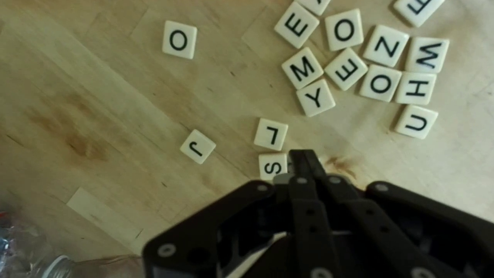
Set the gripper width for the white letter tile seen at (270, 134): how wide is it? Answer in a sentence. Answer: I'd say 1.9 centimetres.
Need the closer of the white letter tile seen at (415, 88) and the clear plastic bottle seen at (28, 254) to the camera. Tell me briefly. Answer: The white letter tile, I think.
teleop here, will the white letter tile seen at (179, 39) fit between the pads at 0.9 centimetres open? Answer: No.
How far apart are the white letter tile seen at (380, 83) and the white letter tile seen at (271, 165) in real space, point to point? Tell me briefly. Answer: Estimated: 8.5 centimetres.
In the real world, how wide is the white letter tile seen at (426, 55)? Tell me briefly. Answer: Something like 2.0 centimetres.
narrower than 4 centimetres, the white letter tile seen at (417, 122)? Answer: Yes.
